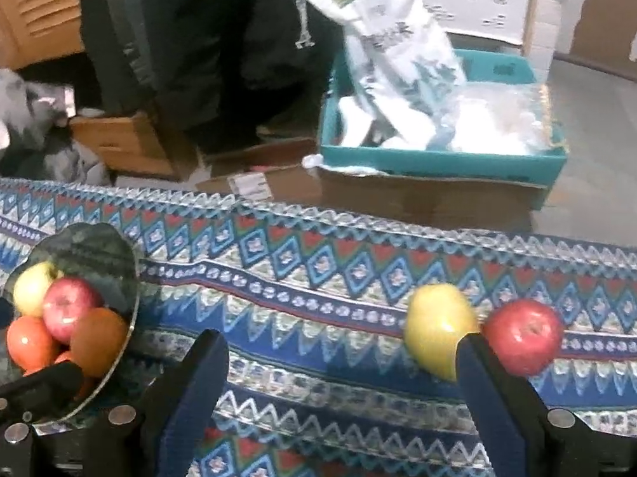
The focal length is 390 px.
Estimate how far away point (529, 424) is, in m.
0.071
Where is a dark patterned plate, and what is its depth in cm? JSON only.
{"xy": [94, 254], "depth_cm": 42.1}
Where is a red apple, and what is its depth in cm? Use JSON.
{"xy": [524, 331], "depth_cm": 28.2}
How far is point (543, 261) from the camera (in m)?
0.356
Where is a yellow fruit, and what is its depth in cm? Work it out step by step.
Position in the image: (439, 316)
Opposite edges: (420, 365), (457, 288)
Span in pixels = √((457 − 420)² + (365 − 288)²) = 85 px
Physical span ≈ 6.9 cm
Depth = focal length × physical span ÷ span in pixels = 390 × 6.9 ÷ 85 = 31.7 cm
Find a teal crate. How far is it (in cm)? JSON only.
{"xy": [542, 167], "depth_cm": 49.0}
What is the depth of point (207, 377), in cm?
9.8
